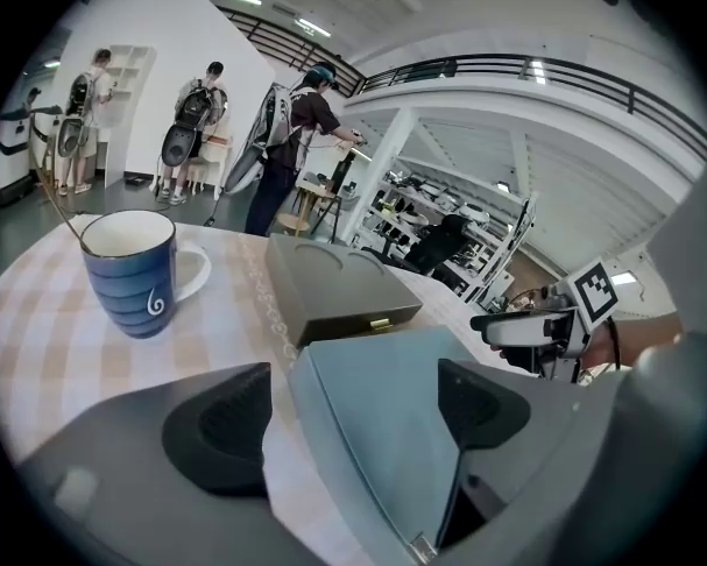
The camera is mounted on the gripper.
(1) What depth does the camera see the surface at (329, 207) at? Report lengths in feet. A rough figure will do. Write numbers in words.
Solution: Eight feet.
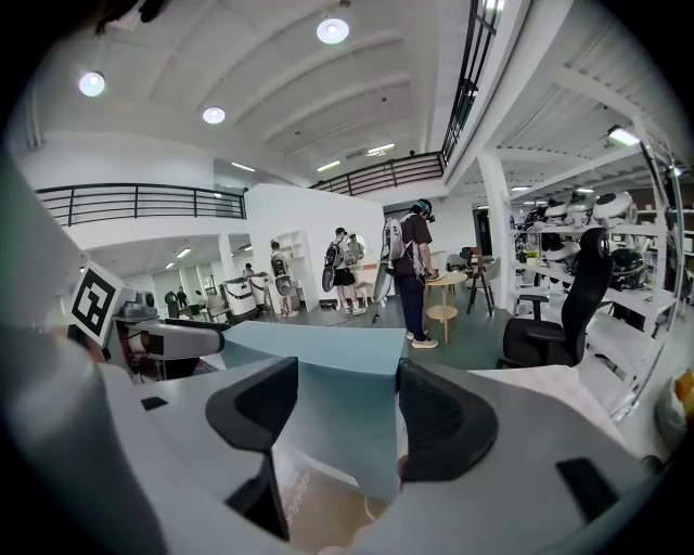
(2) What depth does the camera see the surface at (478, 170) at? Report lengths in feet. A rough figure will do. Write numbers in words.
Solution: Eight feet.
